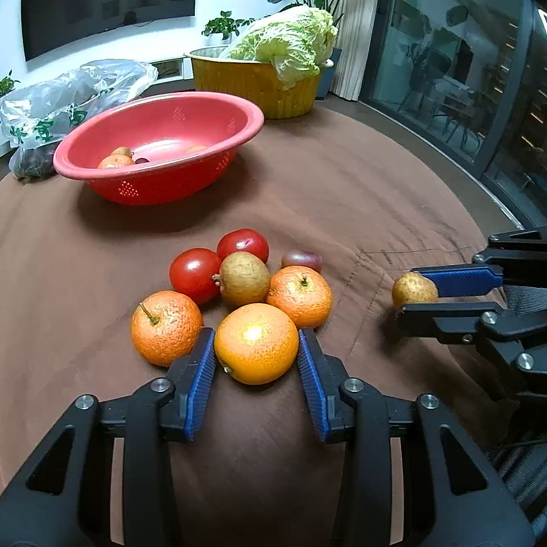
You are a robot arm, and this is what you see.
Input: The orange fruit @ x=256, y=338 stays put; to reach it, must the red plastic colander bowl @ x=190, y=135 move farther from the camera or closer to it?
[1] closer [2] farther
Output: [1] closer
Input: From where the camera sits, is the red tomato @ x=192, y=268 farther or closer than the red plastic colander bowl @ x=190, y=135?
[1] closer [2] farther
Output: [1] closer
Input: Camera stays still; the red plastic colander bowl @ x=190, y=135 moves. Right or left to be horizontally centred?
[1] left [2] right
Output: [2] right
